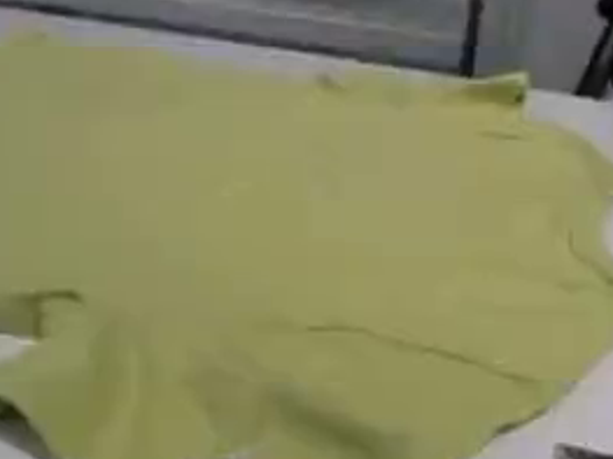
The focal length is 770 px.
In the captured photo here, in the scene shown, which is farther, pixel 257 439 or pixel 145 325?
pixel 145 325

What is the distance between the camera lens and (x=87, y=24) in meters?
0.794

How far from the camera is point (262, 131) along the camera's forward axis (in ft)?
1.761

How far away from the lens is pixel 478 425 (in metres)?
0.265

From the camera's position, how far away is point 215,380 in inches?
11.26

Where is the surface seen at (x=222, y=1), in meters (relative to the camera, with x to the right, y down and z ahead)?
(-0.126, -0.351, 1.263)

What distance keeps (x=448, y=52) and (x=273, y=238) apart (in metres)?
0.777

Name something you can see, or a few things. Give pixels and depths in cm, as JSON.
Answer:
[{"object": "sleeve", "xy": [173, 413], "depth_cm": 27.0}]

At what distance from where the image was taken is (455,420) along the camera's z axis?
0.873 feet

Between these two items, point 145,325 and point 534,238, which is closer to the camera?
point 145,325

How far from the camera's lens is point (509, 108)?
2.049 ft

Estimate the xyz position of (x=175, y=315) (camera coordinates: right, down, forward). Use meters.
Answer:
(-0.053, 0.036, 0.324)

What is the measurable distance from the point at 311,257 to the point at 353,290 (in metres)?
0.036

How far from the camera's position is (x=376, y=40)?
45.12 inches

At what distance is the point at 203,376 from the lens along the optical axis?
0.946 feet

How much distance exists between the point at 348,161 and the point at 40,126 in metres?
0.198

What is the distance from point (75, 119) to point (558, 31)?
122.6cm

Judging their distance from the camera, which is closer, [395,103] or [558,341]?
[558,341]
